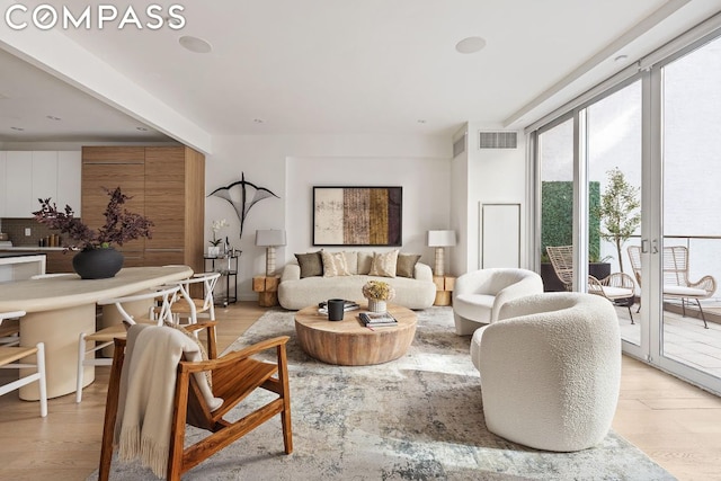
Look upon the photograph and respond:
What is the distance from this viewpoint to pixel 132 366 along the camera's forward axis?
135 cm

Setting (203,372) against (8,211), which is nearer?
(203,372)

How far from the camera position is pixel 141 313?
312 cm

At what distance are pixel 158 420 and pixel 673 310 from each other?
3677 millimetres

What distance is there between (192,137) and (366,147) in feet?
8.71

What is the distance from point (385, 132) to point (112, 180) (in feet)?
13.9

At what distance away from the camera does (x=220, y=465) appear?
1.71 metres

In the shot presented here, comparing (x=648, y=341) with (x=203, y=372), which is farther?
(x=648, y=341)

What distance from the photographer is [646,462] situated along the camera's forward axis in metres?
1.76

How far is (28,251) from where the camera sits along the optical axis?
17.4ft

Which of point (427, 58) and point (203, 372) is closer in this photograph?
point (203, 372)

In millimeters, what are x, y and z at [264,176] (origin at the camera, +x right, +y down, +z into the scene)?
(-1607, -1072, 5910)

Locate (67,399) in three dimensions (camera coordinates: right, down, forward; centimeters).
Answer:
(-202, 109, 243)

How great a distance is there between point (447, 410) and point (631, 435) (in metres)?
1.01

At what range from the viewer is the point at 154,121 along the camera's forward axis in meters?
4.25

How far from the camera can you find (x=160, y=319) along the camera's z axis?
2.34 meters

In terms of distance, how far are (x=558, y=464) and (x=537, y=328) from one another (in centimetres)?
65

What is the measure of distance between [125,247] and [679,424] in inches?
250

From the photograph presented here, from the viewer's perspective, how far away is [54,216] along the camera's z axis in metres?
2.53

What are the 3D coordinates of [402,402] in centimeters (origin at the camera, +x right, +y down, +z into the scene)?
(28, 107, 234)

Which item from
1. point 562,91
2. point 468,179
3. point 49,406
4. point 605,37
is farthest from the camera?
point 468,179

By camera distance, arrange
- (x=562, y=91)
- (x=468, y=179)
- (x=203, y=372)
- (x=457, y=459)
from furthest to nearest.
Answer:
(x=468, y=179)
(x=562, y=91)
(x=457, y=459)
(x=203, y=372)

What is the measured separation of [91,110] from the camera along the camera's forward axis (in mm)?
4496
